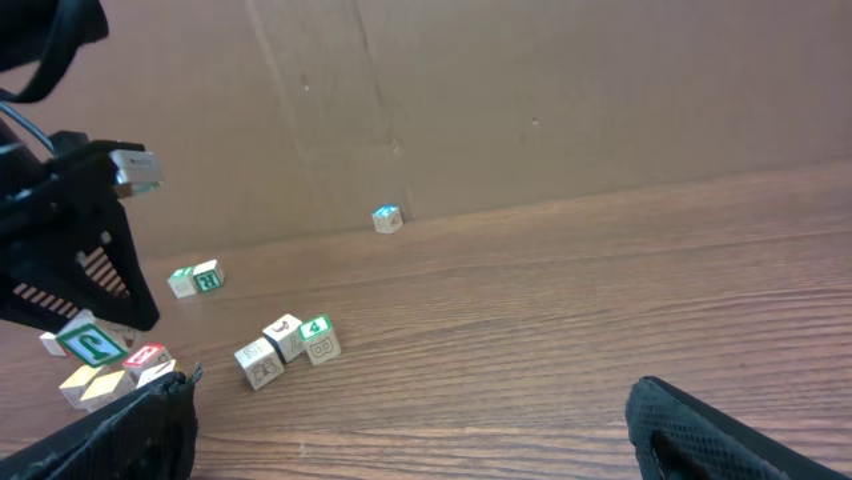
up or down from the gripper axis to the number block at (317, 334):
down
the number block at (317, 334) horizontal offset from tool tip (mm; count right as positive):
-98
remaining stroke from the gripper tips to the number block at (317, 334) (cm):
25.1
